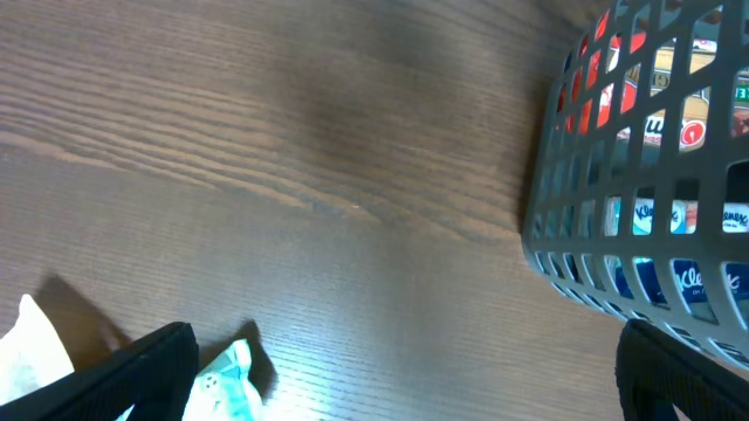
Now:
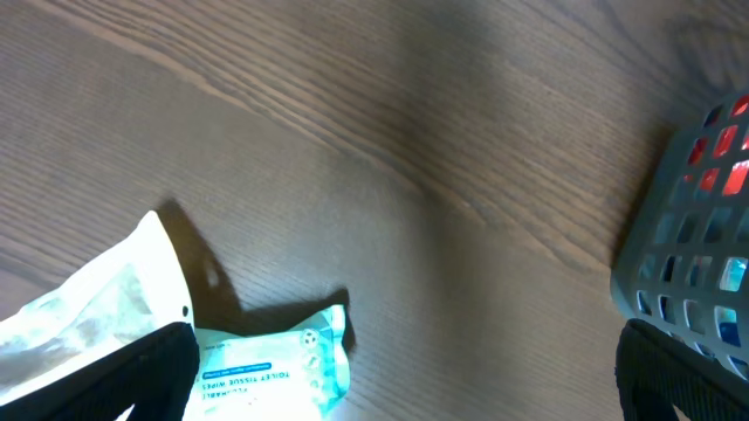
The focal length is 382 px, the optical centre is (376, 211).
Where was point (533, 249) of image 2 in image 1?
[435, 234]
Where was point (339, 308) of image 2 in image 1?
[242, 343]
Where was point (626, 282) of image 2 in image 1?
[530, 244]
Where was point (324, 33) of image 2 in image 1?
[174, 73]
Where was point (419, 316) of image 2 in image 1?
[334, 329]
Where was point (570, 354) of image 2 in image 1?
[498, 329]
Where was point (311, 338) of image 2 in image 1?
[212, 382]
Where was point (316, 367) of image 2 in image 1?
[222, 410]
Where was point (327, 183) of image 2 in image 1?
[209, 220]
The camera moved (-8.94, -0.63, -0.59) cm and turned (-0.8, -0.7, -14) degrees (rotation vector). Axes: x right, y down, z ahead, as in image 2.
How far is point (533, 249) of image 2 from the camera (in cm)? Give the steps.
In image 1: (435, 234)
Lens distortion: small
With the camera's turn undone = (435, 234) rotated by (0.8, 0.7, 14) degrees = (433, 243)
Disparity in x = 433 - 533 = -100 px
Pixels from centre = 433 - 376 = 57 px
Depth = (focal length * move right - pixels from centre * move ahead) / disparity = (382 * (-8.94) - 57 * (-0.59)) / (-100) = (-3415.08 - (-33.63)) / (-100) = -3381.45 / (-100) = 33.8 cm
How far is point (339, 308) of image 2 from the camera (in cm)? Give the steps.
In image 1: (242, 343)
Lens distortion: small
With the camera's turn undone = (242, 343) rotated by (0.8, 0.7, 14) degrees = (221, 301)
Disparity in x = 221 - 339 = -118 px
Pixels from centre = 221 - 376 = -155 px
Depth = (focal length * move right - pixels from centre * move ahead) / disparity = (382 * (-8.94) - (-155) * (-0.59)) / (-118) = (-3415.08 - 91.45) / (-118) = -3506.53 / (-118) = 29.7 cm
